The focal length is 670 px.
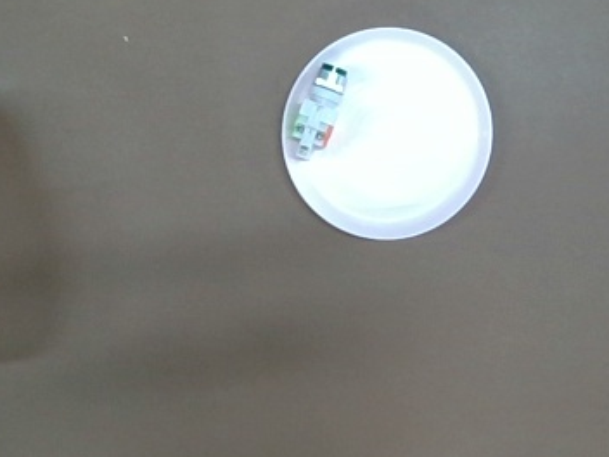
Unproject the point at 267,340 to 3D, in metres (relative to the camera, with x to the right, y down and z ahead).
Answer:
(-0.035, 0.107, 0.642)

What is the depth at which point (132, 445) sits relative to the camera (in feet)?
2.201

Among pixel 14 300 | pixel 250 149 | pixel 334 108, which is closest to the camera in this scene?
pixel 334 108

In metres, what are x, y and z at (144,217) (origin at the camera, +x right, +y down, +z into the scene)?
(-0.149, -0.010, 0.638)

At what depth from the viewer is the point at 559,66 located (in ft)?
1.912

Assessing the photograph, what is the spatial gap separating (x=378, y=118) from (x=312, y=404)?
279 millimetres

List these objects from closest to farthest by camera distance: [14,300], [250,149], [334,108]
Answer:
[334,108]
[250,149]
[14,300]

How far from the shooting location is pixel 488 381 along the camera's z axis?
627 millimetres

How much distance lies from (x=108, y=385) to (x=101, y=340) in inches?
1.81

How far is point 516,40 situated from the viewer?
1.915 feet

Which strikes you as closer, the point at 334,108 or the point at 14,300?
the point at 334,108

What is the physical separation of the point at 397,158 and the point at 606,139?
18.8 cm

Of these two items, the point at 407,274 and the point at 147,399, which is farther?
the point at 147,399

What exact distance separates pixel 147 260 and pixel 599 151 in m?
0.428

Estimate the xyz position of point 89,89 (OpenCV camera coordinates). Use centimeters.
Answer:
(-19.6, -12.7, 62.7)

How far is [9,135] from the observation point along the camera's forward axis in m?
0.640

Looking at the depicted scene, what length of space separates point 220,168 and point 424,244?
0.201 m

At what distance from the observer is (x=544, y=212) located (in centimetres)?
60.1

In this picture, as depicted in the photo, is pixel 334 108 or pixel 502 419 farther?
pixel 502 419

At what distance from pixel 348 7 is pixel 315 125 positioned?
11.3 centimetres

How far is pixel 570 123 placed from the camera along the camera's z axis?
588 millimetres

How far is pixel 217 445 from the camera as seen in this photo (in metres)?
0.662

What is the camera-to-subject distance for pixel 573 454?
2.061 ft
